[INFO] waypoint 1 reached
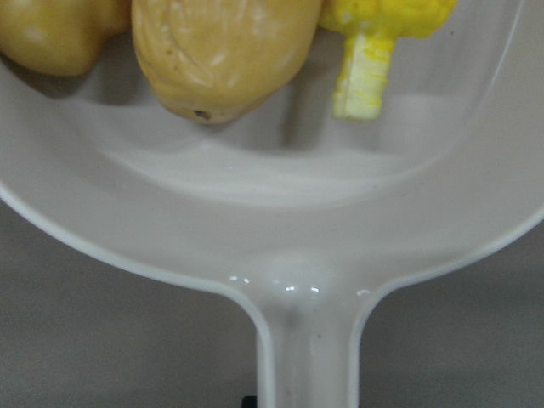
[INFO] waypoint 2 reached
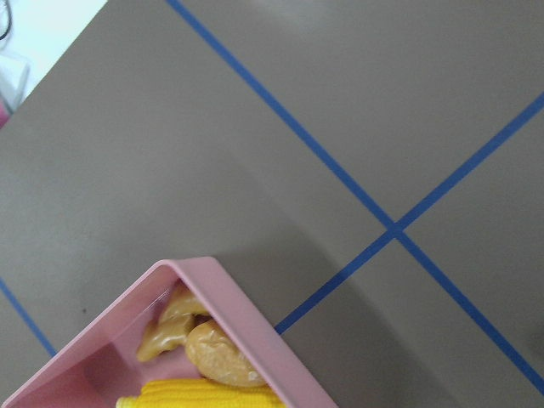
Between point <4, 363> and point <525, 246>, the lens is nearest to point <525, 246>.
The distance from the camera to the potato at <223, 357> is fifteen inches.
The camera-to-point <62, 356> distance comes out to fourteen inches.
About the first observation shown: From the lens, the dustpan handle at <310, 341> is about five inches away.
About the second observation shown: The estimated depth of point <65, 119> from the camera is eighteen inches.
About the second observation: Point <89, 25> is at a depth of eighteen inches.
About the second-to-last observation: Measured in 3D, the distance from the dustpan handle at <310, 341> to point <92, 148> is four inches.
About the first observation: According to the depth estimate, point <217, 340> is seven inches from the camera.
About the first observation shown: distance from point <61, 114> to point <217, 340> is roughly five inches
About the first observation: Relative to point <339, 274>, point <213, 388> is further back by three inches.
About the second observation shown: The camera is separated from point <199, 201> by seventeen inches.
